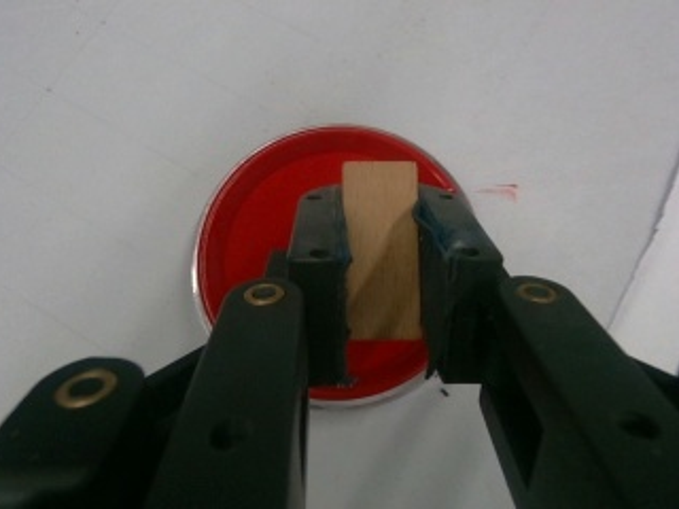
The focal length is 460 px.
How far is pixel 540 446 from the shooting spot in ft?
0.206

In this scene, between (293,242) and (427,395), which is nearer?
(293,242)

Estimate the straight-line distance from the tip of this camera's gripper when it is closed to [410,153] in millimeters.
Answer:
35

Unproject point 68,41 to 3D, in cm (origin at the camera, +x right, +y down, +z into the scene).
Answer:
(-9.3, -7.4, 16.0)

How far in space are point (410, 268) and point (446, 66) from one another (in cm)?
8.4

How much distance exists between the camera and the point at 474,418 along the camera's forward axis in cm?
12.8

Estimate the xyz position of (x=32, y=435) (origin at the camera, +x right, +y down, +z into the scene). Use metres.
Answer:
(-0.035, 0.021, 0.053)

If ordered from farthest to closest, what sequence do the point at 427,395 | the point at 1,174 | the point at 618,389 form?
the point at 1,174 > the point at 427,395 > the point at 618,389

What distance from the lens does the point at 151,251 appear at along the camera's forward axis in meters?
0.143

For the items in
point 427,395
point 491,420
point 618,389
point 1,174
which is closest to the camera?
point 618,389

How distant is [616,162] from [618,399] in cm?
11.2

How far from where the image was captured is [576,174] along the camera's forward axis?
0.142m

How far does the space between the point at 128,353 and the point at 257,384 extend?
0.094 meters

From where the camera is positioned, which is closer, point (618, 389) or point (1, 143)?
point (618, 389)

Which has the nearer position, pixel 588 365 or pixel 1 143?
pixel 588 365

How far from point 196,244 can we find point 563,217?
0.356 feet

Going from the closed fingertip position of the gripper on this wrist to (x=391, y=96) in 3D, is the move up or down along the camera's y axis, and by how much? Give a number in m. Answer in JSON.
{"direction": "up", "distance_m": 0.047}

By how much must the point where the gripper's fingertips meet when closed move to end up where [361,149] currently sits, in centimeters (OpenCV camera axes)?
(-0.1, -2.6, 2.5)

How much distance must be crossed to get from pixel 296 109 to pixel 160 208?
0.176 ft

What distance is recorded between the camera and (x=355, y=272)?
10.3 cm

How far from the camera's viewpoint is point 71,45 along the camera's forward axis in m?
0.160

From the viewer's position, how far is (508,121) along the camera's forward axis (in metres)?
0.146

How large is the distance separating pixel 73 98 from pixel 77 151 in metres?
0.020

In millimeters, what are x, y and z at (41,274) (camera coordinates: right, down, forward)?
(-91, 6, 143)

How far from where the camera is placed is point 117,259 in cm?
14.3

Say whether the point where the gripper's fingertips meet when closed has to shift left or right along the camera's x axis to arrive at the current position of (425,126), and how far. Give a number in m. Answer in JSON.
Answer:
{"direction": "right", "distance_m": 0.020}

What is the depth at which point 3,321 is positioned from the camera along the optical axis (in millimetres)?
140
